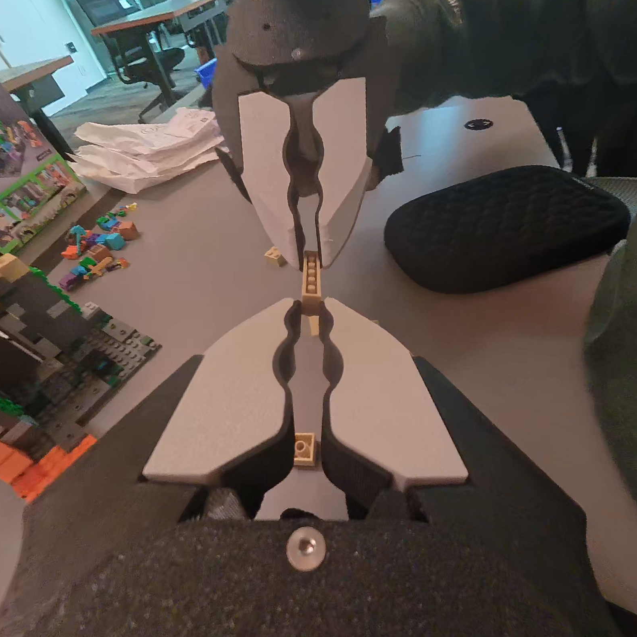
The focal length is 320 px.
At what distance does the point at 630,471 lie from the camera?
6.19 inches

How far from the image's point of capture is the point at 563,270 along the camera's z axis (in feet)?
0.839

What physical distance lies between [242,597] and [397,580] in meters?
0.022

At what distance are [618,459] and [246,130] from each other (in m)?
0.251

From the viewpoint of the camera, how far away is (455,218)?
0.290m

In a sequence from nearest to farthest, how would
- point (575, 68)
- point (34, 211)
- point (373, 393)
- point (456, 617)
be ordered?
point (456, 617), point (373, 393), point (575, 68), point (34, 211)

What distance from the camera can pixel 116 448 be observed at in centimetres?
6.6

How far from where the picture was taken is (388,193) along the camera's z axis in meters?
0.372

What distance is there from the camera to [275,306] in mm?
118

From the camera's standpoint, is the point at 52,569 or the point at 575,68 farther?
the point at 575,68

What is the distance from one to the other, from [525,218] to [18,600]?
0.335 metres

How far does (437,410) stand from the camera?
78 millimetres

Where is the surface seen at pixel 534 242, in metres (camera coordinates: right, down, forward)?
(0.166, -0.058, 0.253)

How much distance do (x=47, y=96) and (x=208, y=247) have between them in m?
2.022

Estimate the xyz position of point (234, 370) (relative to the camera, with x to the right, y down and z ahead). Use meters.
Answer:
(-0.023, 0.014, 0.088)

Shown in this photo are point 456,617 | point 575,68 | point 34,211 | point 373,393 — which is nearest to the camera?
point 456,617

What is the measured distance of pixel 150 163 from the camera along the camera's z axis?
48.5 centimetres

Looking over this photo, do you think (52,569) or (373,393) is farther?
(373,393)

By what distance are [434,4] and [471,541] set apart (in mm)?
313

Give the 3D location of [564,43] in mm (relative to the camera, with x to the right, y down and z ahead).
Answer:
(189, -211, 258)

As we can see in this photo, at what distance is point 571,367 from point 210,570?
0.235 metres

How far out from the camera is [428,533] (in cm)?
5.1
